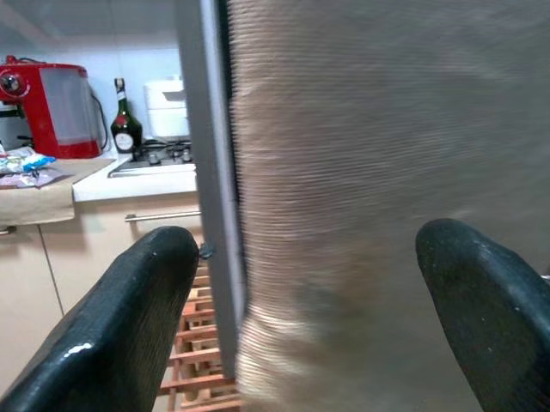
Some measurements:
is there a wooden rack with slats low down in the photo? yes, there's a slatted wooden rack near the bottom.
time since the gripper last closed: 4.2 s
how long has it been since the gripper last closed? 4.2 s
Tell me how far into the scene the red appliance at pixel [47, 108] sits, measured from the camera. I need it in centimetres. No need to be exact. 89cm
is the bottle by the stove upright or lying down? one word upright
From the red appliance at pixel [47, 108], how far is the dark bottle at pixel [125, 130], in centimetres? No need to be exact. 19cm
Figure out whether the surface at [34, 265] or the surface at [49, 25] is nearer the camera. the surface at [34, 265]
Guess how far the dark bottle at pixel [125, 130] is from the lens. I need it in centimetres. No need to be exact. 95cm
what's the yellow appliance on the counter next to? it's red, not yellow, and it's next to a dark bottle
